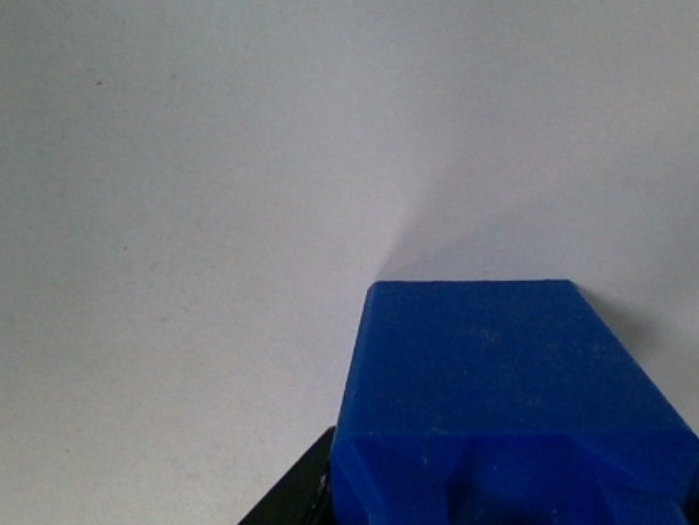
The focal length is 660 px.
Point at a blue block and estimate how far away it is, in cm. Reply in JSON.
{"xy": [515, 467], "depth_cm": 7.6}
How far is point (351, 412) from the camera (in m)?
0.08
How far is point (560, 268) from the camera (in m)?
0.14
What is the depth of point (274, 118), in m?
0.12
